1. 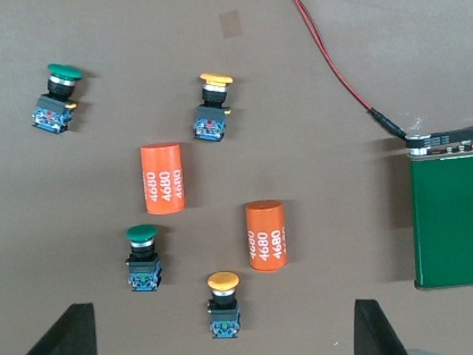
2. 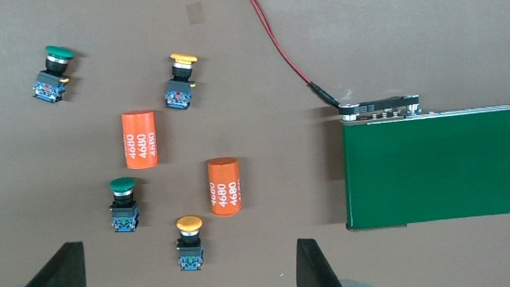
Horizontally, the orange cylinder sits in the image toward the left.
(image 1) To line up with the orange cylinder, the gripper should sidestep left.
